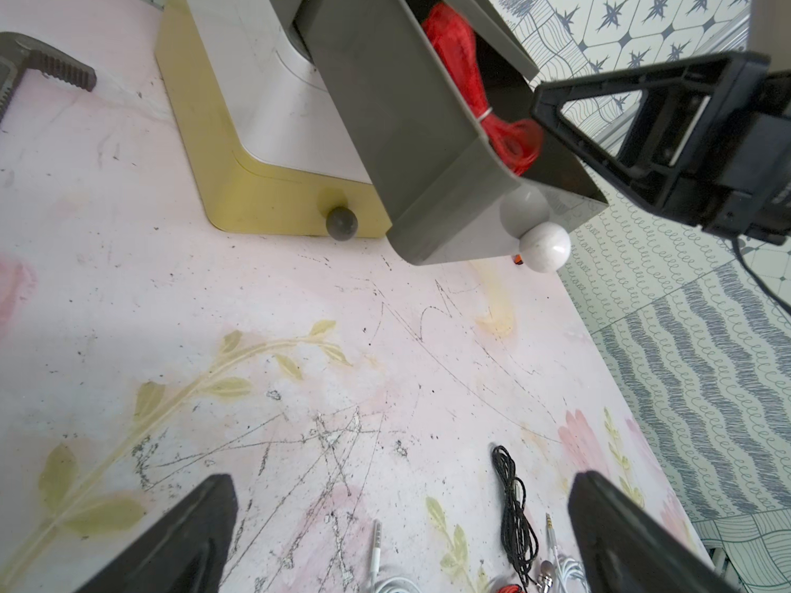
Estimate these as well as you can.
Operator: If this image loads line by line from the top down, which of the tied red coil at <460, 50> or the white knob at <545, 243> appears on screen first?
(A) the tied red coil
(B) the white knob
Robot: A
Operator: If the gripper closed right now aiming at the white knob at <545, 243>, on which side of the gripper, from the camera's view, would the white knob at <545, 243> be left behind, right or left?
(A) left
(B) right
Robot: B
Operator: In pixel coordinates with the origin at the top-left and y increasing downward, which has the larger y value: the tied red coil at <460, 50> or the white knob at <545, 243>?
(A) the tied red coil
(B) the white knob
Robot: B
